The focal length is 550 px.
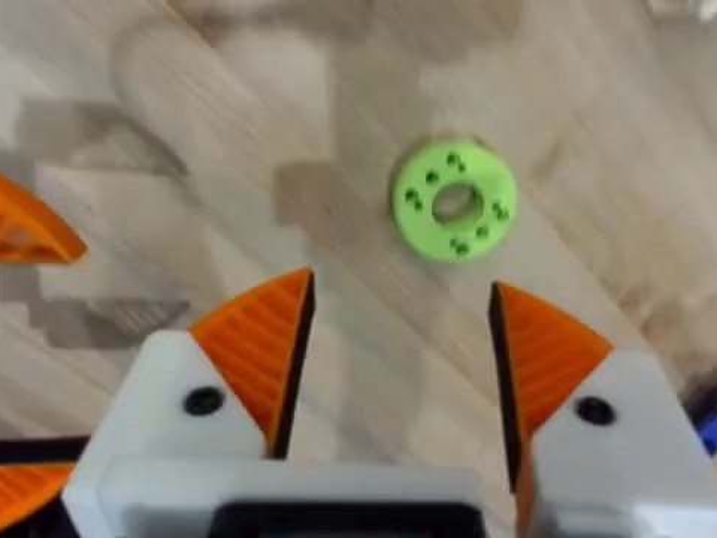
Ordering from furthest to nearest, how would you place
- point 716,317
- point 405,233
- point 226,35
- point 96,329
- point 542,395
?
point 716,317 → point 96,329 → point 405,233 → point 226,35 → point 542,395

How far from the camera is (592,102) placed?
1.267ft

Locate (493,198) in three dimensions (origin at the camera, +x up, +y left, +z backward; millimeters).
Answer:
(51, -97, -385)

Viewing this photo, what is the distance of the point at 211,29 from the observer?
0.349 meters

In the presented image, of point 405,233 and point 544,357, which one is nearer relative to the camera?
point 544,357

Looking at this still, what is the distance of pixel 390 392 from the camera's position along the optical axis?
1.524 ft

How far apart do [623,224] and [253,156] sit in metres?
0.290

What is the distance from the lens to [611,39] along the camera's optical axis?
372 millimetres

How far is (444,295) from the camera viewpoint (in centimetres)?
43.4

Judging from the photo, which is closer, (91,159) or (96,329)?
(91,159)

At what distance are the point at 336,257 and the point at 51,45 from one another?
0.228m

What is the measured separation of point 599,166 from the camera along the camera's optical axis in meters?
0.405

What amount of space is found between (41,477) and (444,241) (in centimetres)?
27.3

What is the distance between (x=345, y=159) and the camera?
38.6cm

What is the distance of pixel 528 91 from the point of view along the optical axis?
1.246ft

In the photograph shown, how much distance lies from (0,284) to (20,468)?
200 millimetres

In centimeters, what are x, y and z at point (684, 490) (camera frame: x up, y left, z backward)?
(-4.1, -6.0, -9.8)
